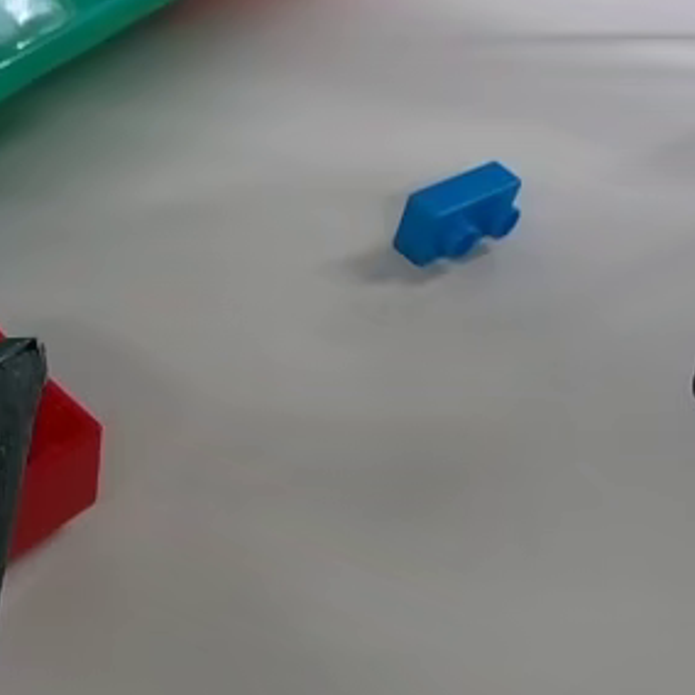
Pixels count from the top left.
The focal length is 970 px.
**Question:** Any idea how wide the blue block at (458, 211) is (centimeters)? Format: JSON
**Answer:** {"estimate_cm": 1.8}

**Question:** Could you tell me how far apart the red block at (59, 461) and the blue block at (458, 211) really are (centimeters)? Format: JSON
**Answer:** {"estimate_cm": 11.5}

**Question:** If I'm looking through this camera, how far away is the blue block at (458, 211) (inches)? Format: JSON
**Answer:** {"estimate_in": 8.6}

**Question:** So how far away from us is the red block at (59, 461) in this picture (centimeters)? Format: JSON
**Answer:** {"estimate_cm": 14.0}

